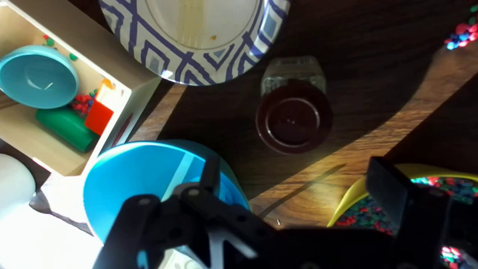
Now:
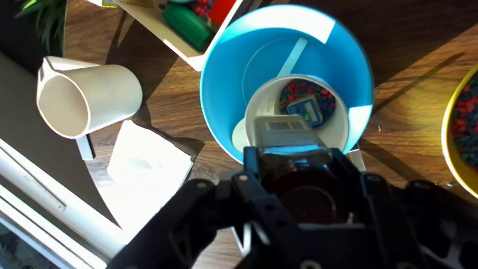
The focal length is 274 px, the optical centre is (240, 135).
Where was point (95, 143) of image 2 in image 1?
out of view
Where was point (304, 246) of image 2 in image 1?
on the gripper
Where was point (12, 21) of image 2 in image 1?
out of view
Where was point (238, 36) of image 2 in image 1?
[117, 155]
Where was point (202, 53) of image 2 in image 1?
[89, 154]
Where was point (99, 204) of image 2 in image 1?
hidden
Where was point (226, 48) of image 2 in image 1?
[106, 166]
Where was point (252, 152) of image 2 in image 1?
moved
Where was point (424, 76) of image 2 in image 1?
[313, 181]
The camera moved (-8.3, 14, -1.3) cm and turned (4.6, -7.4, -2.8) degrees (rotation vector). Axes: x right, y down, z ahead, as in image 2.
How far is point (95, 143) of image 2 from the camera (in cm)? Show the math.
In image 1: out of view, so can't triangulate
Depth ≈ 46.9 cm
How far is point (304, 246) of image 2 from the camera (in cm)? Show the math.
In image 1: it moves with the camera, so can't triangulate
Depth ≈ 7.6 cm
